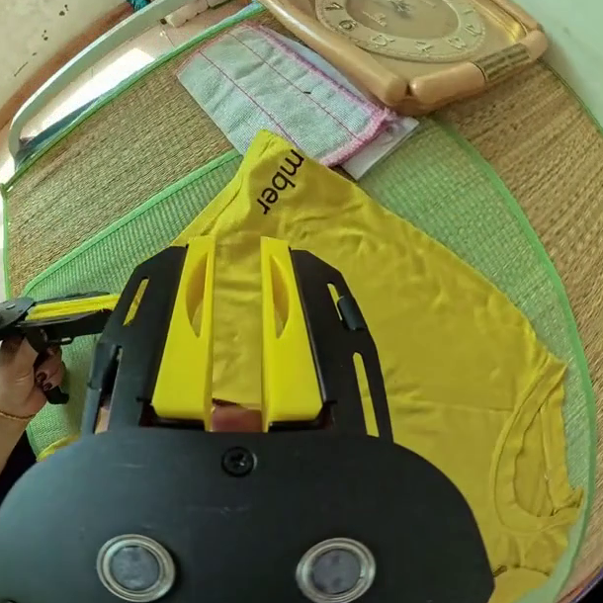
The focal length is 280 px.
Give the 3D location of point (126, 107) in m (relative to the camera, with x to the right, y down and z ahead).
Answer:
(-0.284, -0.320, 0.319)

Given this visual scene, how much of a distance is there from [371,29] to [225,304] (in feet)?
1.338

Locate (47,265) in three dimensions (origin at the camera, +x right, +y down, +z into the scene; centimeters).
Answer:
(-38.4, -3.8, 30.4)

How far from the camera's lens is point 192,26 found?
3.706 feet

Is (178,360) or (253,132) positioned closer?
(178,360)

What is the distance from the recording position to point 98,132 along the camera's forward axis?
1.050 feet

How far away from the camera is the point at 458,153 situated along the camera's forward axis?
10.50 inches

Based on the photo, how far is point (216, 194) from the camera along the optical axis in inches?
11.39

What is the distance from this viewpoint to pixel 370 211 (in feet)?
0.868

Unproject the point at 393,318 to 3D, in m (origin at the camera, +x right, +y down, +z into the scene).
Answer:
(0.087, 0.018, 0.259)

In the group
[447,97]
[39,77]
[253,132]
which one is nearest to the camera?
[447,97]

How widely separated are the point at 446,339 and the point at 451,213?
0.414 ft

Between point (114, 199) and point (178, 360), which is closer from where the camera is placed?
point (178, 360)

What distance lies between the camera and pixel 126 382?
0.195ft

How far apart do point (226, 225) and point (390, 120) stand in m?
0.219

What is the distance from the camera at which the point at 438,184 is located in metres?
0.268

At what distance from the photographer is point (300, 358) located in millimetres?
77

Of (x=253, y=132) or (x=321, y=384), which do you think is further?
(x=253, y=132)

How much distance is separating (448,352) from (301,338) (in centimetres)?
22.4

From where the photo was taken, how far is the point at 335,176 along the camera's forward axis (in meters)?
0.258

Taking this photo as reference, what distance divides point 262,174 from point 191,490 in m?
0.265

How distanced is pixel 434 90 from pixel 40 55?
10.745ft

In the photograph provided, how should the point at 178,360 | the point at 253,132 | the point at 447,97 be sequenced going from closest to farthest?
the point at 178,360, the point at 447,97, the point at 253,132
